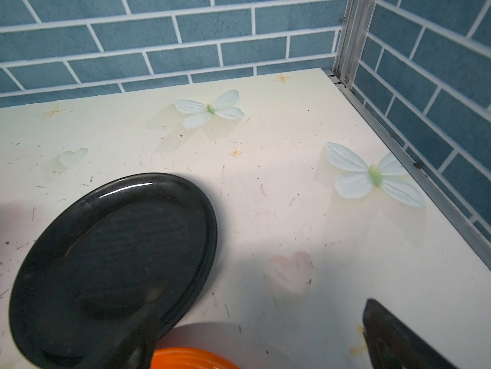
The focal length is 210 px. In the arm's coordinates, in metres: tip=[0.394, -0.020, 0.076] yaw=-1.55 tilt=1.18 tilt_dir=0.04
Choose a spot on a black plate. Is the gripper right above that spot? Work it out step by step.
Black plate: at (126, 249)
Going straight down, the gripper lands at: (259, 337)
Gap right in the picture ≈ -0.118 m
Gap up in the picture ≈ 0.062 m
Picture right, in the arm's axes = (cos(yaw), sin(yaw)) = (cos(-1.55), sin(-1.55)) = (0.021, -1.000)
Picture up, in the arm's axes = (-sin(yaw), cos(yaw)) = (1.000, 0.021)
Move = gap right × picture right + gap up × picture up = -0.118 × (0.021, -1.000) + 0.062 × (1.000, 0.021) = (0.060, 0.119) m
Target = tip + move = (0.394, -0.020) + (0.060, 0.119) = (0.454, 0.099) m
Length of the move = √(0.060² + 0.119²) = 0.133 m
Lined up (within 0.02 m)? 0.133 ≥ 0.02, so no
